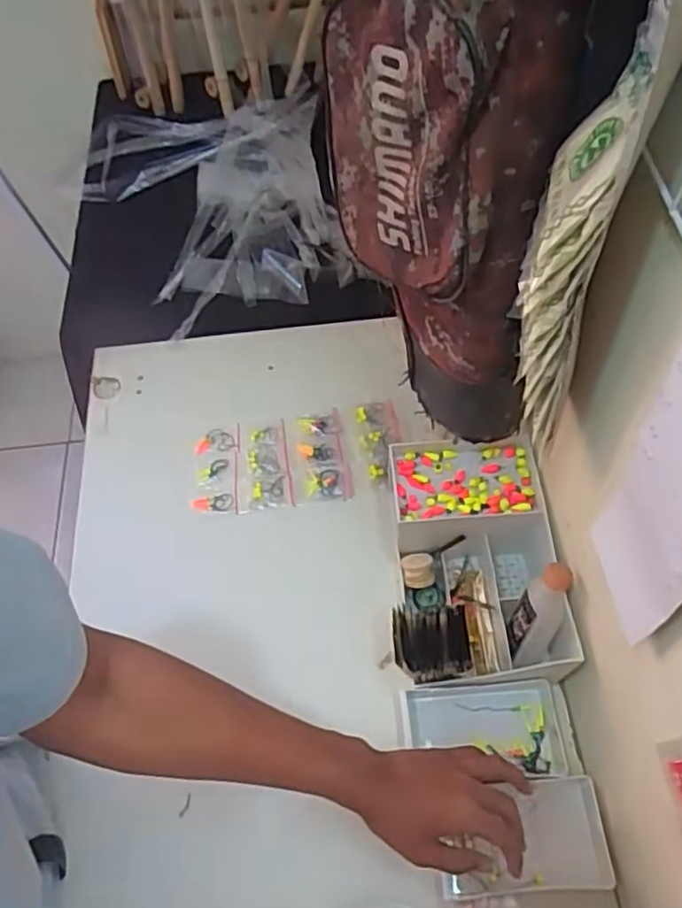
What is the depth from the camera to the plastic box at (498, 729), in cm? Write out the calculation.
Opposite edges: (402, 732), (561, 721)
Actual span parallel to the image plane ≈ 15.2 cm
Span in the image = sqrt((561 - 402)^2 + (732 - 721)^2) = 159 px
Focal length ≈ 670 px
Depth = focal length * actual span / span in the image = 670 * 15.2 / 159 = 64.1 cm
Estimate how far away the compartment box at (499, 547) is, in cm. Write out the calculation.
Opposite edges: (447, 440), (507, 680)
Actual span parallel to the image plane ≈ 24.8 cm
Span in the image = sqrt((507 - 447)^2 + (680 - 440)^2) = 247 px
Depth = focal length * actual span / span in the image = 670 * 24.8 / 247 = 67.3 cm
